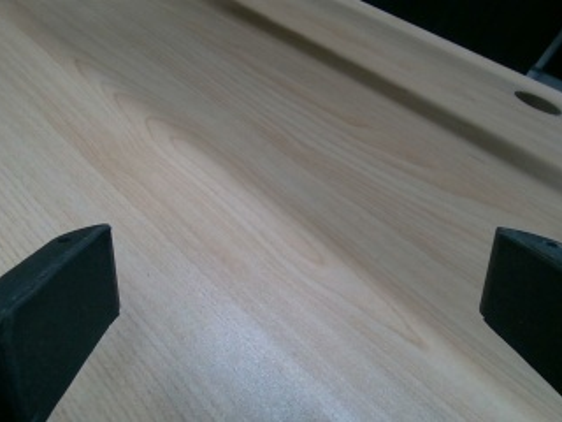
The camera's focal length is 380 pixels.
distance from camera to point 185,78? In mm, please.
267 mm
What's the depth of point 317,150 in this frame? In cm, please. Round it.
24 cm
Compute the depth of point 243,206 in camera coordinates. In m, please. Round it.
0.19 m
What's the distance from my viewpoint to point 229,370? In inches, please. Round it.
5 in
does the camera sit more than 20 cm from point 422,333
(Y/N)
N
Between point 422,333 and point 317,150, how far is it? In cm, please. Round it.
13 cm
